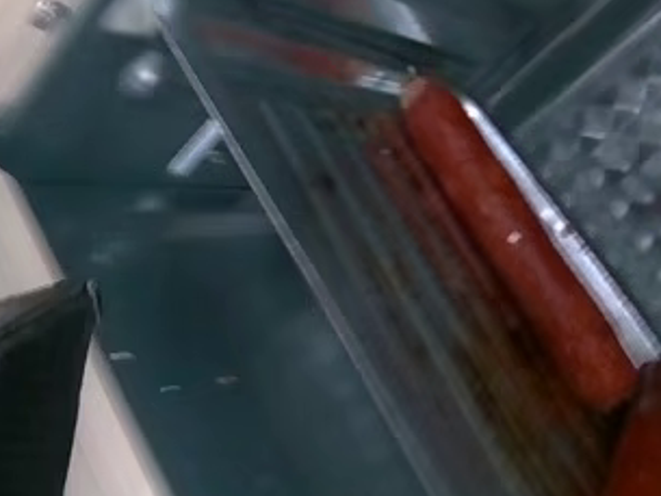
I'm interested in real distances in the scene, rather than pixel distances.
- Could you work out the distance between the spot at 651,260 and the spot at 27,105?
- My estimate is 29.1 cm.
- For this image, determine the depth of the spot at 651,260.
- I'd say 39.6 cm.
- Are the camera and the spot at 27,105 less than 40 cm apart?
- yes
